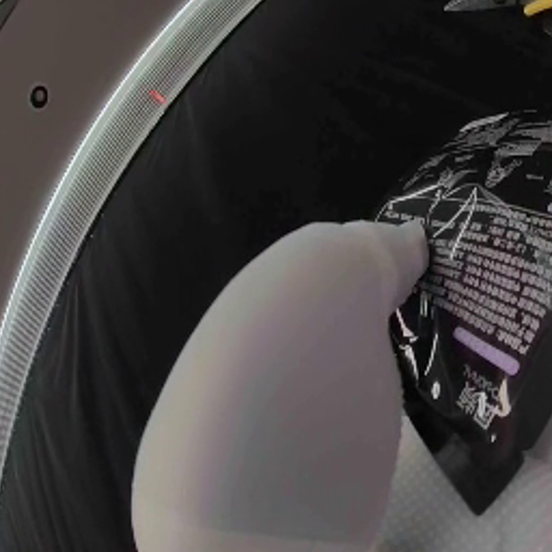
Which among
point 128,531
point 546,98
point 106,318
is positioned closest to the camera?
point 546,98

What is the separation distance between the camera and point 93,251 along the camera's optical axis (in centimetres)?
112.7

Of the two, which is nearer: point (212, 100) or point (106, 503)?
point (106, 503)

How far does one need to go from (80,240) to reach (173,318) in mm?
706

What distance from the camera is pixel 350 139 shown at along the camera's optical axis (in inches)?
28.81

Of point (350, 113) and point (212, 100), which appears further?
point (212, 100)

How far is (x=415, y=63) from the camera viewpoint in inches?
27.50

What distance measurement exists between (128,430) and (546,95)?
1408 mm

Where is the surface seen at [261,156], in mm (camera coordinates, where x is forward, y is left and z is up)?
(855, 48, 286)

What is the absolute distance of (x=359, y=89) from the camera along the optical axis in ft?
2.51

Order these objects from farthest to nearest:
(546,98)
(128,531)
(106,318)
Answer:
(106,318) → (128,531) → (546,98)

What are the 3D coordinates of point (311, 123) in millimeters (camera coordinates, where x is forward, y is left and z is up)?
(806, -94, 357)

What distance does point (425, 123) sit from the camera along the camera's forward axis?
2.091ft

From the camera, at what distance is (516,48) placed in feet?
1.78

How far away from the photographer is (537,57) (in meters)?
0.51

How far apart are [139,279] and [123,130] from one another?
537mm

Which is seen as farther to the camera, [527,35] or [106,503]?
[106,503]

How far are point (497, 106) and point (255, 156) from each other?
0.69 m

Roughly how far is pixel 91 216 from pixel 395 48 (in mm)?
1294

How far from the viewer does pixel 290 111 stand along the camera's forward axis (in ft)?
2.82

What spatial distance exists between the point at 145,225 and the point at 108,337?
334 mm

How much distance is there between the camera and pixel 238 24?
1.15 metres

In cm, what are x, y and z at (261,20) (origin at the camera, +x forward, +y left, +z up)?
(109.0, 10.0, 87.6)
